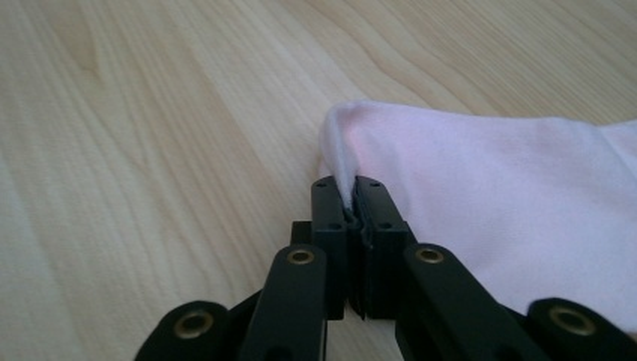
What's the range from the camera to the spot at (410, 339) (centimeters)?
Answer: Roughly 7.0cm.
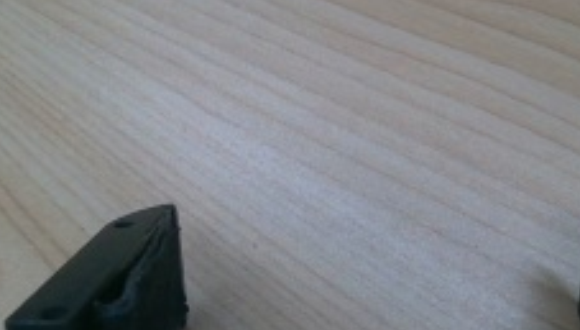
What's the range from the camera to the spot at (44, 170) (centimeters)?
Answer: Roughly 12.6cm.
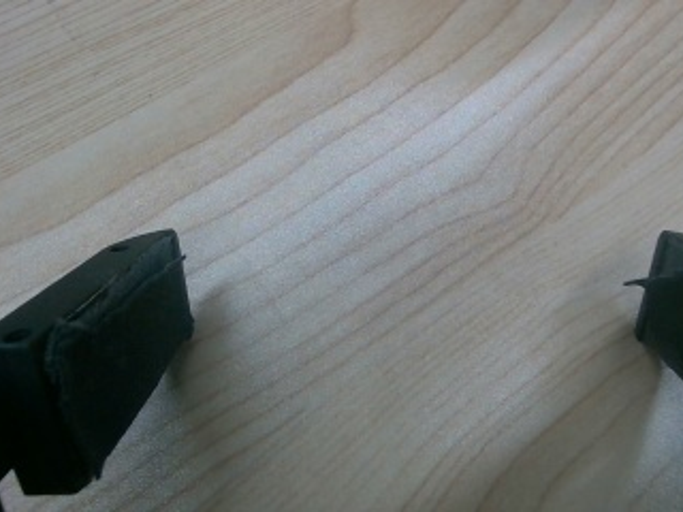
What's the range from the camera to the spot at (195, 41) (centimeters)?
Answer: Roughly 13.2cm.
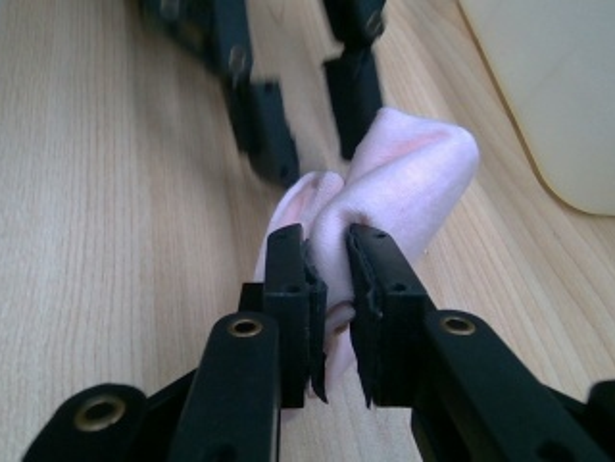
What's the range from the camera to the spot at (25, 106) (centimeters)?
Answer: Roughly 14.9cm.
